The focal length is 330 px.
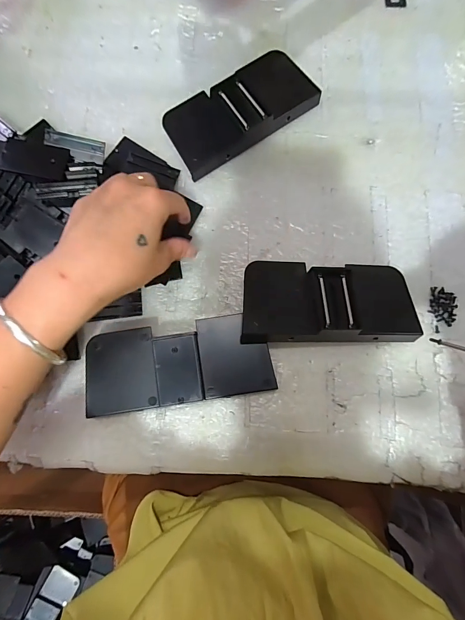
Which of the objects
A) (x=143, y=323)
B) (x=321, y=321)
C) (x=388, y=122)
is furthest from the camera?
(x=388, y=122)

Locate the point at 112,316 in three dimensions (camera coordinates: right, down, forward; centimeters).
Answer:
(-11.7, 0.6, 32.0)

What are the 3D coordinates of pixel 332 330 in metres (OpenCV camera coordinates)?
(0.086, 0.018, 0.284)

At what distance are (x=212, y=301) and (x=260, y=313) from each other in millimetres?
57

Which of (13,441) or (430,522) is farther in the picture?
(430,522)

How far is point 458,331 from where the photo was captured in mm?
318

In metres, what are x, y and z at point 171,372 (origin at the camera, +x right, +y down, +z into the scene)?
(-0.053, 0.054, 0.283)

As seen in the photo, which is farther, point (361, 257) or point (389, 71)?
point (389, 71)

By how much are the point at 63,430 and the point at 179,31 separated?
1.492ft

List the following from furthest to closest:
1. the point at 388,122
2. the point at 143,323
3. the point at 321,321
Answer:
the point at 388,122, the point at 143,323, the point at 321,321

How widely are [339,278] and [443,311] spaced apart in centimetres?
11.5

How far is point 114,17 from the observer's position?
0.391m

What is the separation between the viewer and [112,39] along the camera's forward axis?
0.385 meters

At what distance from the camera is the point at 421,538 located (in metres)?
0.799

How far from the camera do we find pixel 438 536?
0.790 meters

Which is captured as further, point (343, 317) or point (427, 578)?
point (427, 578)

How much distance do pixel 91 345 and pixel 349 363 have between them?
9.42 inches

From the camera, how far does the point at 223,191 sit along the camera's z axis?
0.350 m

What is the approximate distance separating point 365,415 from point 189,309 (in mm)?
193

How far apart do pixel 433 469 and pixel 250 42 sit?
0.491m

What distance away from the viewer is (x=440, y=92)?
0.370 metres

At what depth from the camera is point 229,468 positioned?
29.7 cm

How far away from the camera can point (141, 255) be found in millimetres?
228
